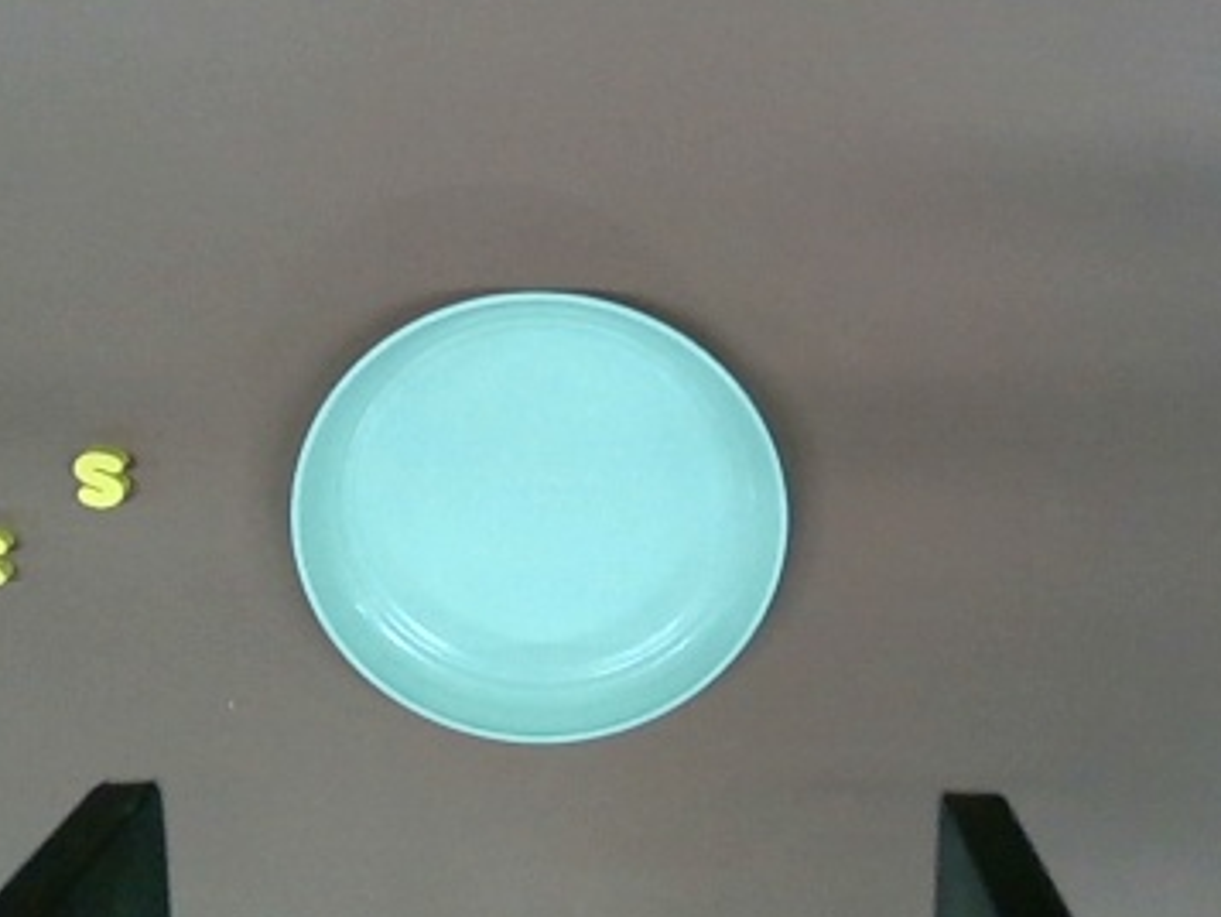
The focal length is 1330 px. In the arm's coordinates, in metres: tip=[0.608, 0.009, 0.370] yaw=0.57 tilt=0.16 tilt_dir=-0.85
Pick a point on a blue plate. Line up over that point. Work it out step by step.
Blue plate: at (542, 491)
Where the gripper would land: (590, 235)
Error right in the image ~ -0.022 m
Error up in the image ~ -0.107 m
Image right, in the arm's axes = (cos(yaw), sin(yaw)) = (cos(0.57), sin(0.57)) = (0.842, 0.540)
Image up, in the arm's axes = (-sin(yaw), cos(yaw)) = (-0.540, 0.842)
Move = error right * image right + error up * image up = -0.022 * (0.842, 0.540) + (-0.107) * (-0.540, 0.842) = (0.039, -0.102) m
Goal = tip + move = (0.608, 0.009) + (0.039, -0.102) = (0.647, -0.093) m
Distance to move = sqrt(0.039**2 + (-0.102)**2) = 0.109 m
Lined up before the move (within 0.02 m)? 0.109 >= 0.02, so no
